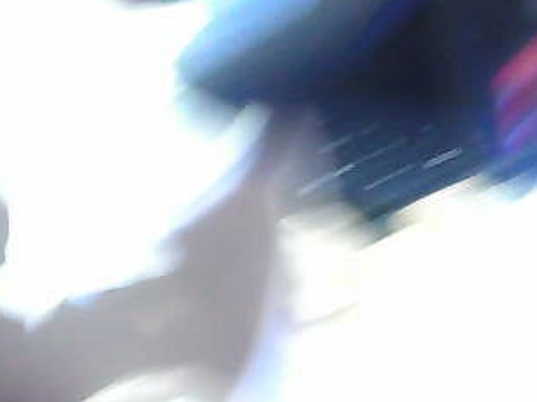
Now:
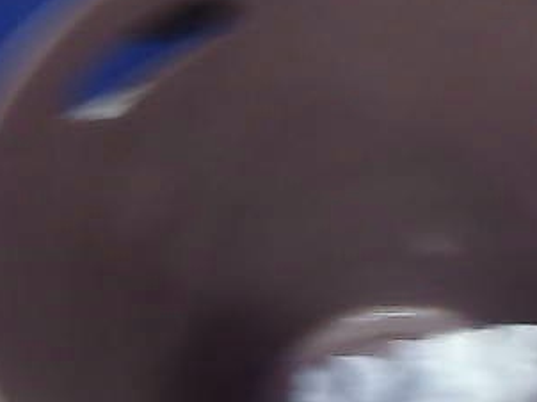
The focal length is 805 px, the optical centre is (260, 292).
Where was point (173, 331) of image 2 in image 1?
out of view
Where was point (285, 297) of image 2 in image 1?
[18, 391]
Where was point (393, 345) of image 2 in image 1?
out of view
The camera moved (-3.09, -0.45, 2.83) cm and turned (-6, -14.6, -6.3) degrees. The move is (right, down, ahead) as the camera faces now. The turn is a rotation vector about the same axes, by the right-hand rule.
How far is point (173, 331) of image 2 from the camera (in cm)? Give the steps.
Match in image 1: out of view, so can't triangulate
Depth by eye ≈ 36.1 cm
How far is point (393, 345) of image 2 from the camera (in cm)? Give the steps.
Match in image 1: out of view, so can't triangulate
Depth by eye ≈ 44.2 cm
